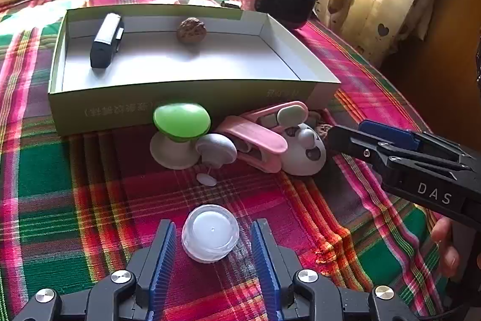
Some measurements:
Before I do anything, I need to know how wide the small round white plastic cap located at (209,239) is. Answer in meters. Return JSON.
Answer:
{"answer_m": 0.027}
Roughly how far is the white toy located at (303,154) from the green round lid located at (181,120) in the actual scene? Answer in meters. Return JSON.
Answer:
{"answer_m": 0.087}
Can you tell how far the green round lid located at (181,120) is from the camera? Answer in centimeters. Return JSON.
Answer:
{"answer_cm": 14.4}
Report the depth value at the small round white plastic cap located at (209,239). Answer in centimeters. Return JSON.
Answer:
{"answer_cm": 11.9}
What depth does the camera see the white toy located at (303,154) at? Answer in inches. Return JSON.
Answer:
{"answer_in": 6.8}
